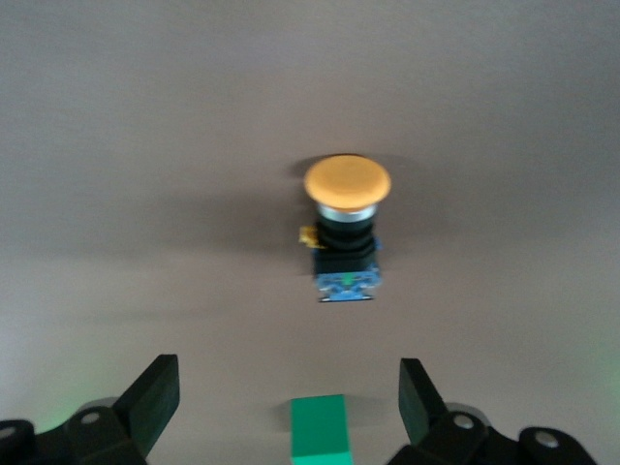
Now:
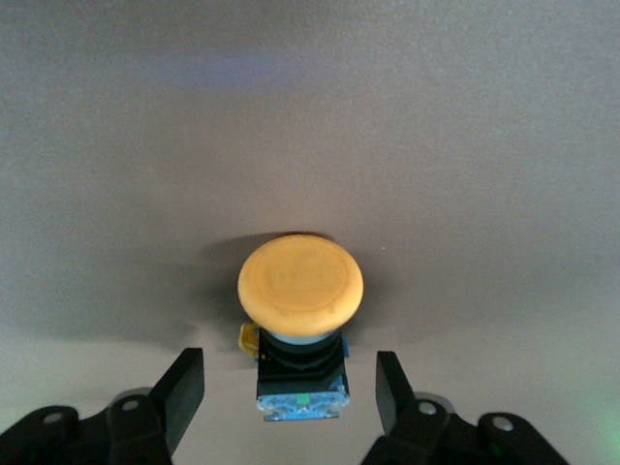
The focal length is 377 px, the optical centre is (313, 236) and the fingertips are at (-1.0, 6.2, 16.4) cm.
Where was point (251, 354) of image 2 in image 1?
[313, 245]
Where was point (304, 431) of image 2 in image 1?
[348, 316]
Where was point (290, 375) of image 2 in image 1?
[338, 254]
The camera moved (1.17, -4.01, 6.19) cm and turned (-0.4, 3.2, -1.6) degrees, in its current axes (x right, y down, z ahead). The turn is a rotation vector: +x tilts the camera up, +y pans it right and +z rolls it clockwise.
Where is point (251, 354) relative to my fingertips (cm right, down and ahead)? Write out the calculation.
In image 1: (313, 245)
Lens distortion: small
Without the rotation = (313, 245) rotated by (0.4, -3.2, 1.6) degrees = (292, 242)
Parallax in y = 242 − 354 = -112 px
Pixels from centre = 242 − 236 = 6 px
Depth = (focal length × move down − pixels from centre × move ahead) ÷ parallax = (377 × (-4.01) − 6 × 6.19) ÷ (-112) = (-1511.77 − 37.14) ÷ (-112) = -1548.91 ÷ (-112) = 13.8 cm
Right of the camera = (x − centre x) × depth ÷ focal length = (251 − 313) × 13.8 ÷ 377 = -2.3 cm
Down from the camera = (y − centre y) × depth ÷ focal length = (354 − 236) × 13.8 ÷ 377 = 4.3 cm
Offset = (right, down, depth) − fingertips = (-2.3, 4.3, 13.8) − (-1.0, 6.2, 16.4) = (-1.3, -1.9, -2.6) cm
Between the fingers? no
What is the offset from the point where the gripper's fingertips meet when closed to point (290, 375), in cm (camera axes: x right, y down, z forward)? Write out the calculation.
In image 1: (338, 254)
Lens distortion: small
Without the rotation = (338, 254) rotated by (0.4, -3.2, 1.6) degrees = (316, 252)
Parallax in y = 252 − 375 = -123 px
Pixels from centre = 252 − 236 = 16 px
Depth = (focal length × move down − pixels from centre × move ahead) ÷ parallax = (377 × (-4.01) − 16 × 6.19) ÷ (-123) = (-1511.77 − 99.04) ÷ (-123) = -1610.81 ÷ (-123) = 13.1 cm
Right of the camera = (x − centre x) × depth ÷ focal length = (290 − 313) × 13.1 ÷ 377 = -0.8 cm
Down from the camera = (y − centre y) × depth ÷ focal length = (375 − 236) × 13.1 ÷ 377 = 4.8 cm
Offset = (right, down, depth) − fingertips = (-0.8, 4.8, 13.1) − (-1.0, 6.2, 16.4) = (0.2, -1.4, -3.3) cm
Between the fingers? maybe
